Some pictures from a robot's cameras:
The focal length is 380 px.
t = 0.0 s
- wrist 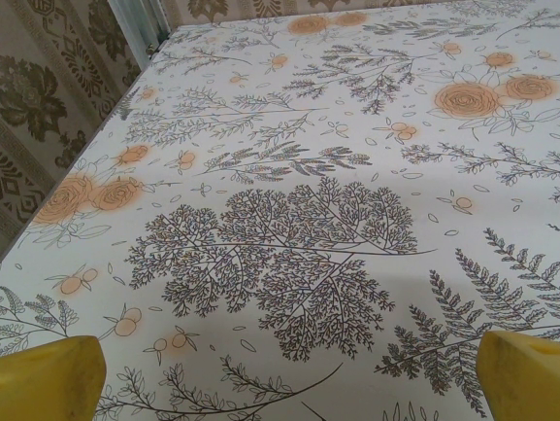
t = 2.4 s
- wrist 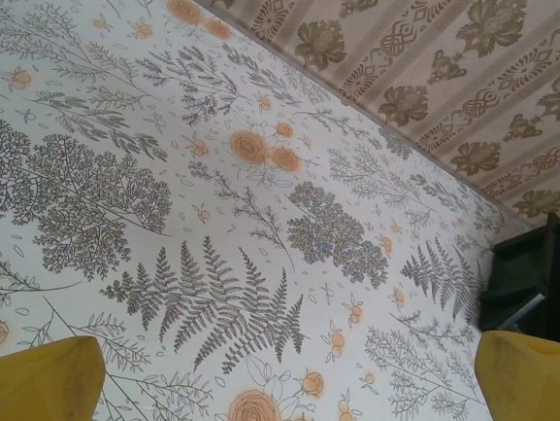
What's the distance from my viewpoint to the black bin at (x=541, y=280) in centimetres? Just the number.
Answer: 39.3
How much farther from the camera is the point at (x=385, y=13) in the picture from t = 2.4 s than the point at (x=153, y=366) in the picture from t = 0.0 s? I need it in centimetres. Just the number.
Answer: 26.4
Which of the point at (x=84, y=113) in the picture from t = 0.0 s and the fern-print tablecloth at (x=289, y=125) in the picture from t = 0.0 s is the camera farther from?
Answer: point at (x=84, y=113) in the picture from t = 0.0 s
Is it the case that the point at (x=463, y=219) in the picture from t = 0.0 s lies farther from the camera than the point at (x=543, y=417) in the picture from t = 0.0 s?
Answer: Yes
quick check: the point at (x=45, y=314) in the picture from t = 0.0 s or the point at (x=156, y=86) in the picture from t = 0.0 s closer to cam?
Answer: point at (x=45, y=314) in the picture from t = 0.0 s
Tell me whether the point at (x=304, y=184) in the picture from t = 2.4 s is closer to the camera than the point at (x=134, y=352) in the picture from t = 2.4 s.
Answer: No
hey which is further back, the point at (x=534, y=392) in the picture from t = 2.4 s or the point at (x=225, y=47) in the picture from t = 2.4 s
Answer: point at (x=225, y=47) in the picture from t = 2.4 s
